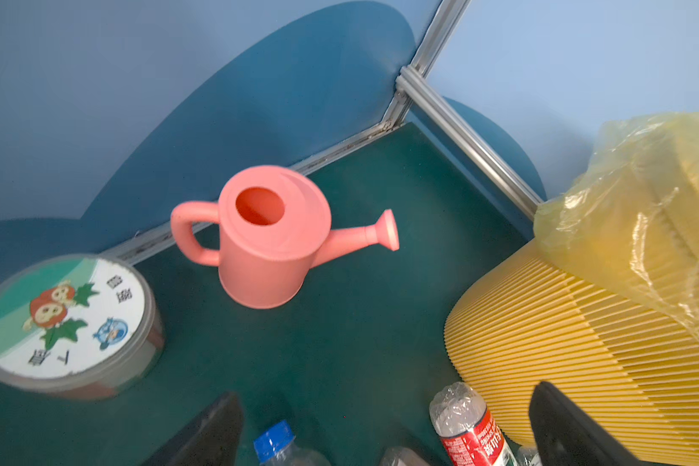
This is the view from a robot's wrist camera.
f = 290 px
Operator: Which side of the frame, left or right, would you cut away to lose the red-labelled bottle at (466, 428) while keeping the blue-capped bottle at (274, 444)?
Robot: right
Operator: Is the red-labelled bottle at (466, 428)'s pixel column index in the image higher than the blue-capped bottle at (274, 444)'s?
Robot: yes
